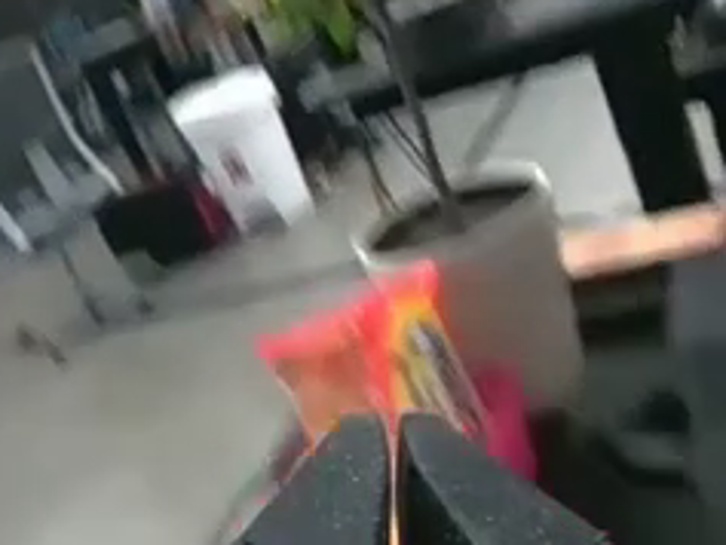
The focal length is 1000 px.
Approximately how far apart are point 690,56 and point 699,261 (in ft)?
2.46

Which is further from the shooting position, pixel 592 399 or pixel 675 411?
pixel 592 399

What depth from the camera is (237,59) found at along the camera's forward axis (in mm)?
4324

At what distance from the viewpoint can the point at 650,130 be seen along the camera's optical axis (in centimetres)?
108.1

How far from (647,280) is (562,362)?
132 mm

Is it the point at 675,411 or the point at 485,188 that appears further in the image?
the point at 485,188

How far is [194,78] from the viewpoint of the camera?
432.6 cm

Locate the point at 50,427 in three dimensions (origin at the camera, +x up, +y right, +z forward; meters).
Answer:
(-0.509, -1.030, 3.199)

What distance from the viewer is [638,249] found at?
797 millimetres

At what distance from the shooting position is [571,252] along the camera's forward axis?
0.84 m

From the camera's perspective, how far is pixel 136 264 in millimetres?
4269

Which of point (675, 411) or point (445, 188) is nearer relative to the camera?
point (675, 411)

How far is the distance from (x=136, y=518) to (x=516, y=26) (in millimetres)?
1812

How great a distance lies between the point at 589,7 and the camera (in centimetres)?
105.4

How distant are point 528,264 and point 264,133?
3.37 m

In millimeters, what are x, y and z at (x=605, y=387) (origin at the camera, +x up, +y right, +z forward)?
(-75, 156, 656)

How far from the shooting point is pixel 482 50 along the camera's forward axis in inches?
42.83

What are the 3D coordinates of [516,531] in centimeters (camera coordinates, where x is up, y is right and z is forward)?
(-2.0, 1.1, 7.6)

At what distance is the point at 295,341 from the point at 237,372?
8.123 feet

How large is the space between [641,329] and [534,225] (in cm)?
13.9

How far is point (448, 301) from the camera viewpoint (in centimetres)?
60.3
